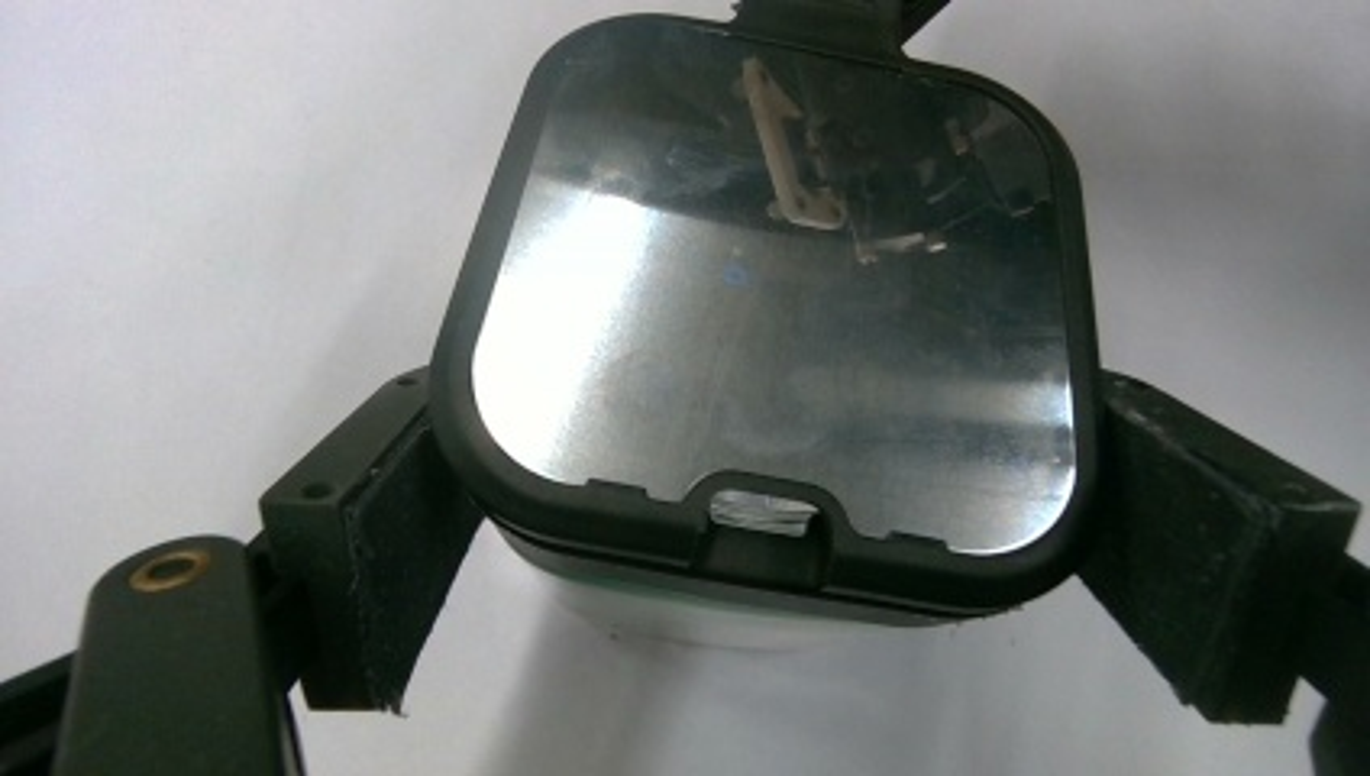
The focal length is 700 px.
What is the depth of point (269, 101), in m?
0.20
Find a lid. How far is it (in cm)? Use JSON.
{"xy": [767, 344], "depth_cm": 7.4}
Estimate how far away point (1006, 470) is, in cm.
7.2
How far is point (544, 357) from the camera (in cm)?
7.2
